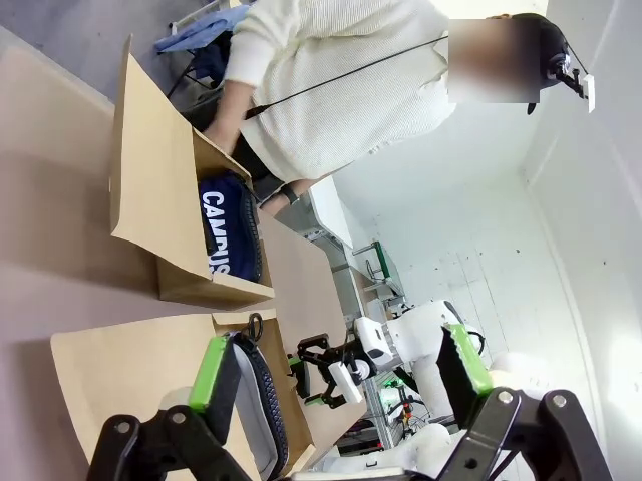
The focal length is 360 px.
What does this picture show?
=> A person in a white knit sweater stands at a table with two open boxes holding zippered pouches, with robot arms and grippers nearby.
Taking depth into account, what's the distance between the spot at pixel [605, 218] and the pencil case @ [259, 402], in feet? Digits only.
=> 9.5
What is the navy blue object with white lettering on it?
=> A zippered pouch
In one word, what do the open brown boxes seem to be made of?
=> Cardboard
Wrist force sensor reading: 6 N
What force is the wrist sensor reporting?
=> The wrist force sensor reports 6 N.
